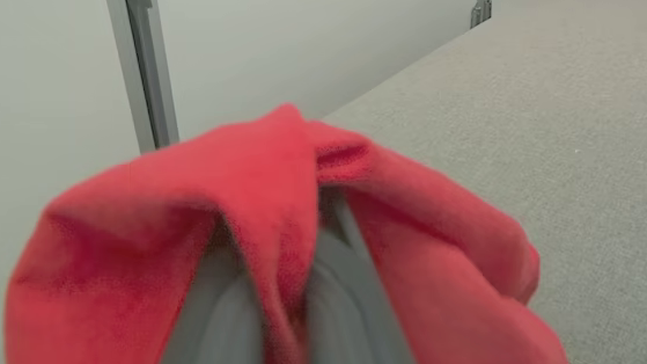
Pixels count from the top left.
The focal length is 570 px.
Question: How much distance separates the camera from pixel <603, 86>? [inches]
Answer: 26 inches

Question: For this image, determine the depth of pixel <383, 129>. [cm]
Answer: 64 centimeters

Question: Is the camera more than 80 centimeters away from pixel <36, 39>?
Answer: Nope

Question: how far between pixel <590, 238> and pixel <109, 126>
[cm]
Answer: 58 centimeters

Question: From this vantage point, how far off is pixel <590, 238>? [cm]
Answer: 46 centimeters

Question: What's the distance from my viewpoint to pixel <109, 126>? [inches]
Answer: 29 inches

